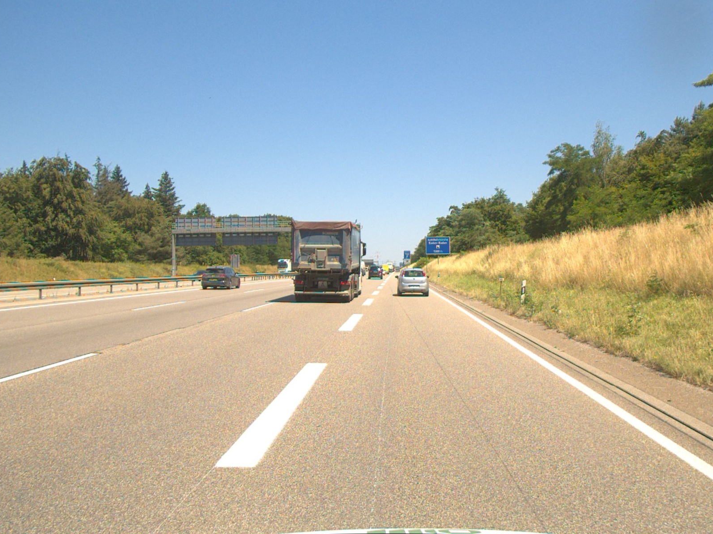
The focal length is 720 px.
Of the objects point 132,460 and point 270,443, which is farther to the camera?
point 270,443

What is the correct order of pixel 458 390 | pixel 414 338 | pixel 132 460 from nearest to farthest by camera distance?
pixel 132 460
pixel 458 390
pixel 414 338

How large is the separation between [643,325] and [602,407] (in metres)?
6.36

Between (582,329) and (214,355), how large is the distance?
7969mm

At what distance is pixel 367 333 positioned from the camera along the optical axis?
16600mm

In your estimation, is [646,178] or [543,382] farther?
[646,178]

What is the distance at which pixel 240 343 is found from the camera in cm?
1426

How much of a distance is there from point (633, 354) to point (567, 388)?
3.42 meters

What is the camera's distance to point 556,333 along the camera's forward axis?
16484 millimetres

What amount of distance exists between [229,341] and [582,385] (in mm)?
7791

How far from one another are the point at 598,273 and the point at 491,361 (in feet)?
37.1

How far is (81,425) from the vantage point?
700cm

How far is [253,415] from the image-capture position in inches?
298

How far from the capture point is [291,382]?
31.7 feet

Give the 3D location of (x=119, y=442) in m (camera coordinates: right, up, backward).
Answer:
(-2.07, -1.46, -6.39)

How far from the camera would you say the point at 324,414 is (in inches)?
302

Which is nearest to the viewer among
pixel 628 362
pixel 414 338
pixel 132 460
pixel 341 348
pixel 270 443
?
pixel 132 460

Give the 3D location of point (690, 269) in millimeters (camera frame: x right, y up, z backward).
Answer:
(7227, -53, -15314)

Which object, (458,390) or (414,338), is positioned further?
(414,338)

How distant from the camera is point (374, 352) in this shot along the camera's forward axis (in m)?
13.0

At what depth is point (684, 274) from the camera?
15379 millimetres

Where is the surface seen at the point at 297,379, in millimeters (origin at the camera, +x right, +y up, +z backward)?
(-807, -1457, -9811)

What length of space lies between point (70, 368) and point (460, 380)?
18.7 feet
